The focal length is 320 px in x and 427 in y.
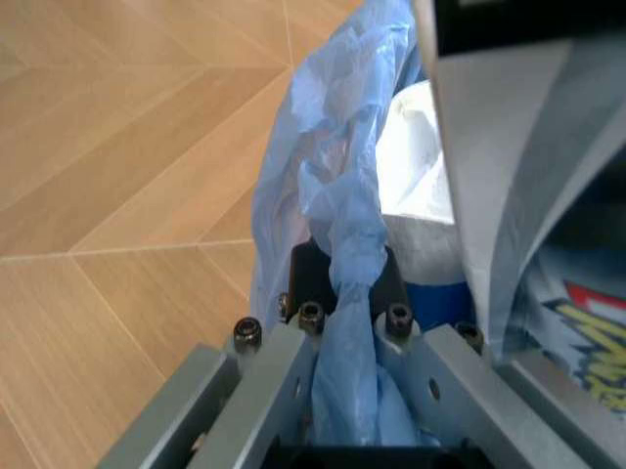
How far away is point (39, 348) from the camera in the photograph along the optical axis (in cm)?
43.1

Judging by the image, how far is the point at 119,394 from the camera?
0.413m

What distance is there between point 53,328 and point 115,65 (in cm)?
49.8

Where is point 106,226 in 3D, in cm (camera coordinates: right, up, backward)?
(-34.3, 1.3, -52.9)

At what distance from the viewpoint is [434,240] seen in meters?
0.129

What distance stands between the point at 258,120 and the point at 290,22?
1.131 feet

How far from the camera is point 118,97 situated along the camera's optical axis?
683 mm

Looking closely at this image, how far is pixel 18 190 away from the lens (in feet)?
1.806

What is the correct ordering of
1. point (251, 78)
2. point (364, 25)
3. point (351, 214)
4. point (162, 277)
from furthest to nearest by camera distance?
point (251, 78), point (162, 277), point (364, 25), point (351, 214)

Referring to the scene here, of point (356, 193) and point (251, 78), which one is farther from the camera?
point (251, 78)

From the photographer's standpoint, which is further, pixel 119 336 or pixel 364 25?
pixel 119 336

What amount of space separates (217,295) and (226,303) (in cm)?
1.8

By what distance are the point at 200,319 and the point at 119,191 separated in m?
0.253

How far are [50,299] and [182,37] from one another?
575 mm

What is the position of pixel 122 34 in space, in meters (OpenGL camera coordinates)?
(-0.474, 0.383, -0.795)

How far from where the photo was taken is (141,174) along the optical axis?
588mm

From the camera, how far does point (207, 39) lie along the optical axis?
32.23 inches

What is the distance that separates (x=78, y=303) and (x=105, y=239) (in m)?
0.088

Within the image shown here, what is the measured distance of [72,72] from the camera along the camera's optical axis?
0.709m

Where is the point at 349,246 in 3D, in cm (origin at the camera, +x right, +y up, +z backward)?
(1.4, -0.3, -11.0)

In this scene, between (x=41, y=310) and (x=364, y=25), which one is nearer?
(x=364, y=25)

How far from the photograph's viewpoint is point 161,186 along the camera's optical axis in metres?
0.579

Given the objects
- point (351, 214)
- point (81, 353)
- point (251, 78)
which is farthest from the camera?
point (251, 78)
